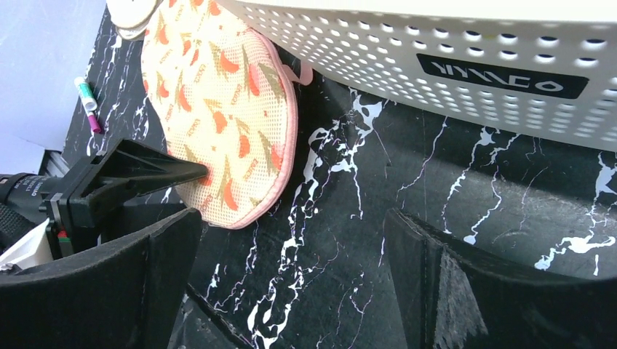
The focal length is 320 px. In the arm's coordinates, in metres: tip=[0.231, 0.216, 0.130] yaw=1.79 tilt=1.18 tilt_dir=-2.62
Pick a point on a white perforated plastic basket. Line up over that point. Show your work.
White perforated plastic basket: pixel (504, 65)
Where the gripper would land: (382, 224)
Offset right in the picture ≈ 0.092 m
Offset up in the picture ≈ 0.047 m
Picture right, in the arm's axes = (cos(yaw), sin(yaw)) = (cos(1.79), sin(1.79)) = (-0.217, 0.976)
Picture up, in the arm's axes = (-sin(yaw), cos(yaw)) = (-0.976, -0.217)
Move = offset right * picture right + offset up * picture up = 0.092 * (-0.217, 0.976) + 0.047 * (-0.976, -0.217) = (-0.066, 0.080) m
Target = tip + move = (0.231, 0.216) + (-0.066, 0.080) = (0.165, 0.296) m
Length of the move = sqrt((-0.066)^2 + 0.080^2) = 0.104 m
Already lined up (within 0.02 m)? 0.104 >= 0.02, so no
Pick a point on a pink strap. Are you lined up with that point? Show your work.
Pink strap: pixel (305, 79)
Where the gripper would land: (382, 224)
Offset right in the picture ≈ -0.065 m
Offset up in the picture ≈ 0.139 m
Picture right, in the arm's axes = (cos(yaw), sin(yaw)) = (cos(1.79), sin(1.79)) = (-0.217, 0.976)
Picture up, in the arm's axes = (-sin(yaw), cos(yaw)) = (-0.976, -0.217)
Move = offset right * picture right + offset up * picture up = -0.065 * (-0.217, 0.976) + 0.139 * (-0.976, -0.217) = (-0.122, -0.094) m
Target = tip + move = (0.231, 0.216) + (-0.122, -0.094) = (0.109, 0.122) m
Length of the move = sqrt((-0.122)^2 + (-0.094)^2) = 0.154 m
Lined up (within 0.02 m)? 0.154 >= 0.02, so no
